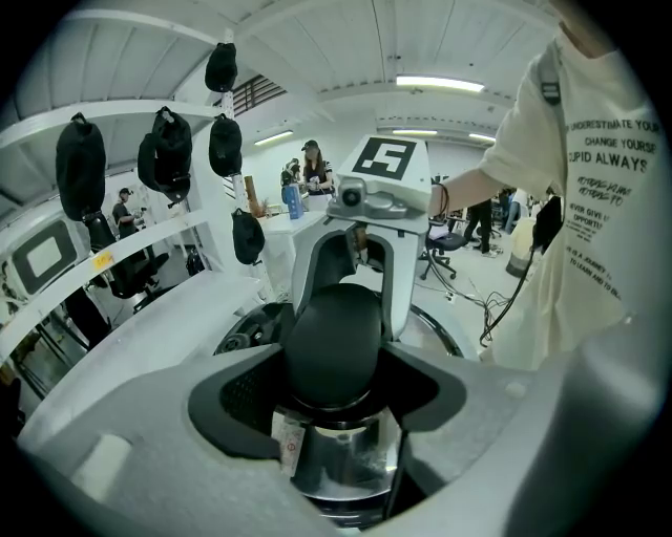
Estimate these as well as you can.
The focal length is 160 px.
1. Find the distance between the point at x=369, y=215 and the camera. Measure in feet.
0.5
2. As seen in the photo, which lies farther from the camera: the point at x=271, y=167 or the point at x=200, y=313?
point at x=271, y=167
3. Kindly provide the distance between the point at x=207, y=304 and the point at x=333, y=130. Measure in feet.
14.9
